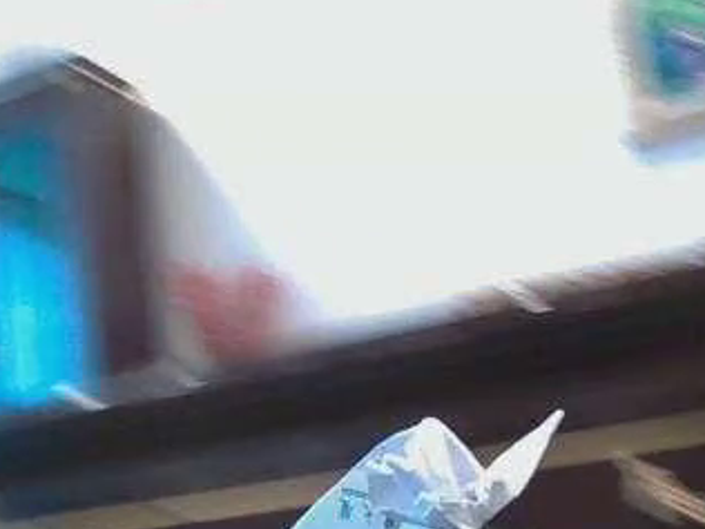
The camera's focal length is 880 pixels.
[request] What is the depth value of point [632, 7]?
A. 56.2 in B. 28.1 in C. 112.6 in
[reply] C
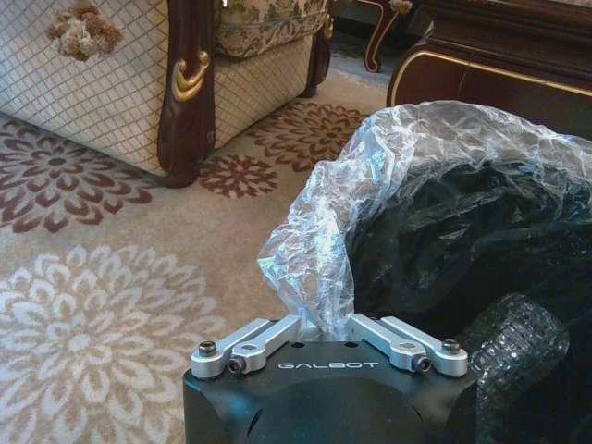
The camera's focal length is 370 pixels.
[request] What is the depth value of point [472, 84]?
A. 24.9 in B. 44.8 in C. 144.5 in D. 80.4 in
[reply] A
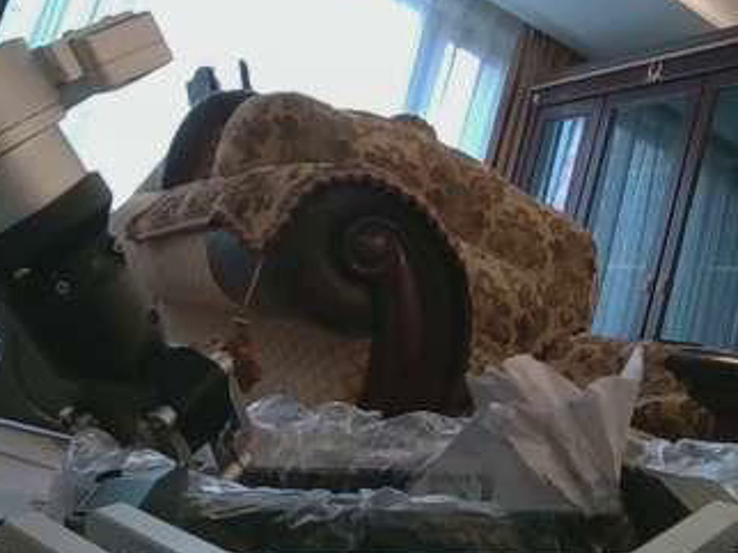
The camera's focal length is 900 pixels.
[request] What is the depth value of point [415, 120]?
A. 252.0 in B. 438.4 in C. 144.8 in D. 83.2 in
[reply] D
